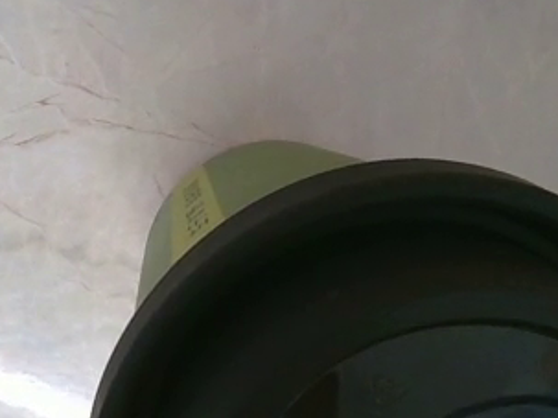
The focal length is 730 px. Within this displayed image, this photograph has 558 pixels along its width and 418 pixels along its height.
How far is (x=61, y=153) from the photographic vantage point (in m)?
0.186

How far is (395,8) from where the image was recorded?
7.75 inches

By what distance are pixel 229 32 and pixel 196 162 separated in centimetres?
3.5

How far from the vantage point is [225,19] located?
18.8cm

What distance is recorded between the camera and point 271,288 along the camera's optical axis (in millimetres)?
86

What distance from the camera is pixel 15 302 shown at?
193mm

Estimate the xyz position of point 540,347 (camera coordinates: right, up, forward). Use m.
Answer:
(0.030, -0.016, 0.086)

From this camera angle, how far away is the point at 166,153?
193mm

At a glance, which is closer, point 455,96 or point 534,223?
point 534,223

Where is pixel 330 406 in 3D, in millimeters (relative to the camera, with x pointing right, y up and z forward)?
(6, -23, 82)

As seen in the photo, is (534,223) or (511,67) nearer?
(534,223)

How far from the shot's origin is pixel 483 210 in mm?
93

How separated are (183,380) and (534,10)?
161 mm

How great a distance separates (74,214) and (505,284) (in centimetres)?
13.6

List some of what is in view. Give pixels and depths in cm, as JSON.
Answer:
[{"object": "glossy black lid", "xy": [417, 407], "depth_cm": 8.6}]

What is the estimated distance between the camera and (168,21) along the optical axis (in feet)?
0.605

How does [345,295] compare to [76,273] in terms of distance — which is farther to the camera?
[76,273]

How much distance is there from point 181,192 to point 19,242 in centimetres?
4.6
